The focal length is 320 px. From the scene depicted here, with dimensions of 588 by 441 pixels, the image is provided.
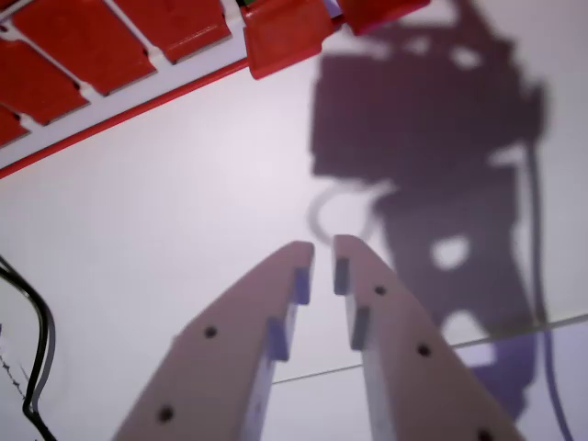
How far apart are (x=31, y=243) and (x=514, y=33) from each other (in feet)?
0.83

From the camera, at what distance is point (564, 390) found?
18.9 centimetres

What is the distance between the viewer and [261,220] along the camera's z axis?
0.530 feet

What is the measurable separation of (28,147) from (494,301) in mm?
239

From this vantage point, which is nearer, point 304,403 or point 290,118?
point 290,118

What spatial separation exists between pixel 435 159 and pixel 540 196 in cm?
5.3

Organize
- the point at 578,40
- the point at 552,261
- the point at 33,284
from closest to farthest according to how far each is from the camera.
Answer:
the point at 578,40 → the point at 552,261 → the point at 33,284

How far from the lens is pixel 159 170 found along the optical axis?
0.15 meters

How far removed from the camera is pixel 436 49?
128mm

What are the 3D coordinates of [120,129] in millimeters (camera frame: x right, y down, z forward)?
(-81, -37, 148)

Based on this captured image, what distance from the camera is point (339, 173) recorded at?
0.15 metres

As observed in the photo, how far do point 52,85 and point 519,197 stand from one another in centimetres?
20.0

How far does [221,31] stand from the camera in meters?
0.11

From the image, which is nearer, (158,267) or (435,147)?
(435,147)

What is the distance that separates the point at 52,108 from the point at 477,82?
171 mm

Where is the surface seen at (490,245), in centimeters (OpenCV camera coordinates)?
(9.7, 1.8, 15.9)

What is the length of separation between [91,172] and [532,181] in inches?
8.21

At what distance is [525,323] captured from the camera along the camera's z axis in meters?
0.17

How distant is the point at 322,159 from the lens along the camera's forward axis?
0.15 meters

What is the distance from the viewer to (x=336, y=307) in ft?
0.59

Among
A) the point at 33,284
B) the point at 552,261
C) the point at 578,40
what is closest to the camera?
the point at 578,40

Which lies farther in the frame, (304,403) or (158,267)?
(304,403)

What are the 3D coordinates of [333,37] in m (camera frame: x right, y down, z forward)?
(0.015, -0.069, 0.129)
